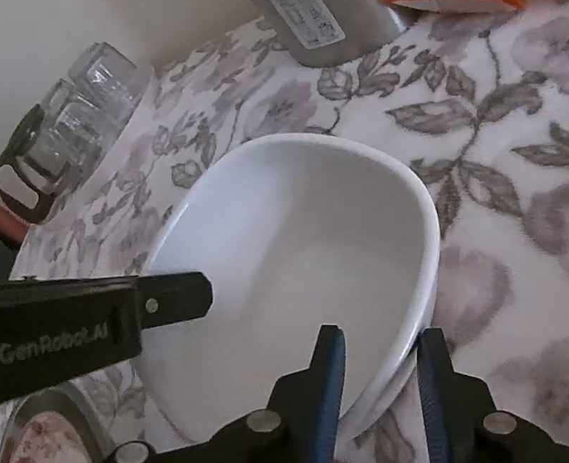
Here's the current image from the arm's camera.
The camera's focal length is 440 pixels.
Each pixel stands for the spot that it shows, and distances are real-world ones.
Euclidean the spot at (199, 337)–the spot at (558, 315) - 5.6 inches
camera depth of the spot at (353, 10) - 10.7 inches
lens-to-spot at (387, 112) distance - 10.0 inches
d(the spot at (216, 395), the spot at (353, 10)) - 10.0 inches
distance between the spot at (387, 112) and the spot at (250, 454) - 8.8 inches
